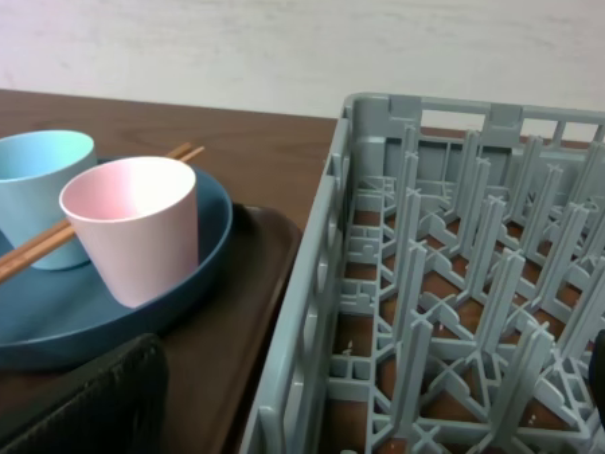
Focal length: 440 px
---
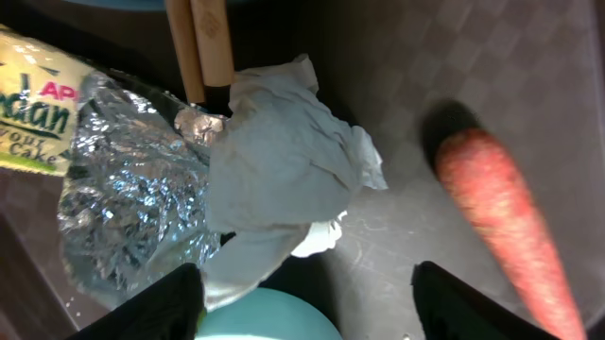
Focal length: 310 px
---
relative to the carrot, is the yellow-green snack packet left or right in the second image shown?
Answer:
Left
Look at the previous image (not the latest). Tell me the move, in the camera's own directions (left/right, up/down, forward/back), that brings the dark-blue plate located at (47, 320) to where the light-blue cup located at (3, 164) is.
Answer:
4.7 centimeters to the left, then 10.4 centimeters up, then 2.2 centimeters forward
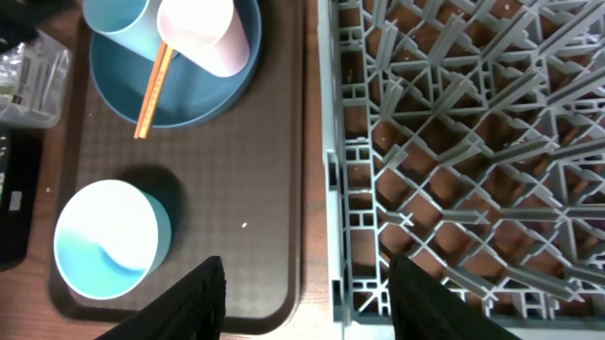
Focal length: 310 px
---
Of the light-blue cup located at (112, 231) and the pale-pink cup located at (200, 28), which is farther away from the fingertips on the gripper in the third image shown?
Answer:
The light-blue cup
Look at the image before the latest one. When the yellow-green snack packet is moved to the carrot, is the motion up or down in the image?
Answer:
Down
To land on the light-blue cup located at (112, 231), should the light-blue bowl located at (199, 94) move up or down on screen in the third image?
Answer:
Down
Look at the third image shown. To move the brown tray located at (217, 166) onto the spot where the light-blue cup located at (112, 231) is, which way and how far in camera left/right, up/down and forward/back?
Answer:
12.6 centimeters to the left, then 7.6 centimeters down, then 0.4 centimeters forward
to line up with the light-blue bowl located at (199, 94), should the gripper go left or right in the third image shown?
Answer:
Left
